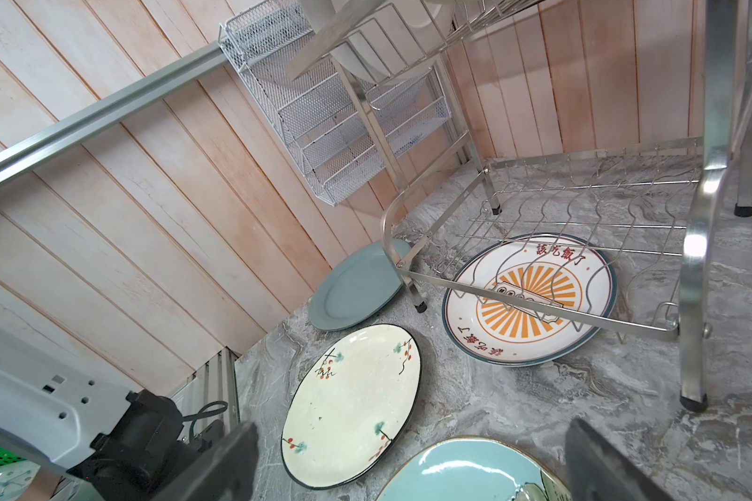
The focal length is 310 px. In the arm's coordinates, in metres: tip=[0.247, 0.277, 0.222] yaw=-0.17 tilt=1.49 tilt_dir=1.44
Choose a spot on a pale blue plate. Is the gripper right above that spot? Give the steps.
Pale blue plate: at (471, 493)
Spot straight below the gripper: below the image
Gap right in the image ≈ -0.050 m
Gap up in the image ≈ 0.077 m
Image right, in the arm's axes = (cos(yaw), sin(yaw)) = (cos(-0.17), sin(-0.17)) = (0.986, -0.169)
Image up, in the arm's axes = (-sin(yaw), cos(yaw)) = (0.169, 0.986)
Move = gap right × image right + gap up × image up = -0.050 × (0.986, -0.169) + 0.077 × (0.169, 0.986) = (-0.036, 0.084) m
Target = tip + move = (0.247, 0.277) + (-0.036, 0.084) = (0.211, 0.361) m
Distance to move = √((-0.036)² + 0.084²) = 0.091 m
Lined up (within 0.02 m)? 0.091 ≥ 0.02, so no
